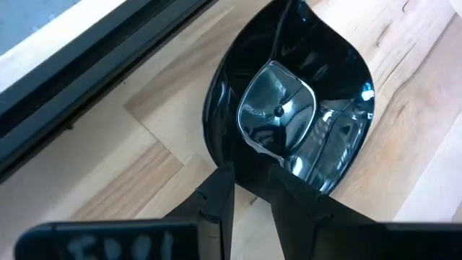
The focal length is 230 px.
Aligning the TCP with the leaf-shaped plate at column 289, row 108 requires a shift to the right.
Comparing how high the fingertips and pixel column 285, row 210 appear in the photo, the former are higher.
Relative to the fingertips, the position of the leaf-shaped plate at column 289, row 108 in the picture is higher.
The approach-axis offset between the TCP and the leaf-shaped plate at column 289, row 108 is 3 centimeters.
